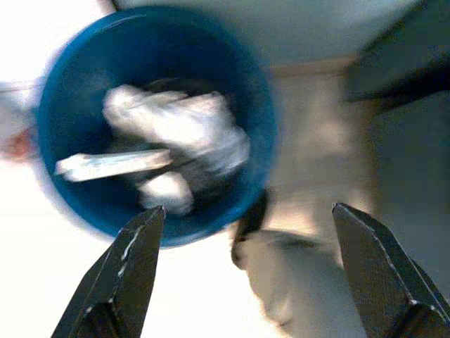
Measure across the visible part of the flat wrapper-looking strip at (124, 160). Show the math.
Actual span ≈ 15.6 cm
Endpoints: (56, 171), (169, 153)
Span in pixels = √((169 − 56)² + (171 − 153)²) = 114 px
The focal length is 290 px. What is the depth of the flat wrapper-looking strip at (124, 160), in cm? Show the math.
Distance from the camera = focal length × actual span ÷ span in pixels = 290 × 15.6 ÷ 114 = 39.7 cm
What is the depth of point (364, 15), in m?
0.481
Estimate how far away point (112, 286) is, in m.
0.068
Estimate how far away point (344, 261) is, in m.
0.103
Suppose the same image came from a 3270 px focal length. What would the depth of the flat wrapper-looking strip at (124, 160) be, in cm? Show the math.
Distance from the camera = focal length × actual span ÷ span in pixels = 3270 × 15.6 ÷ 114 = 447.5 cm
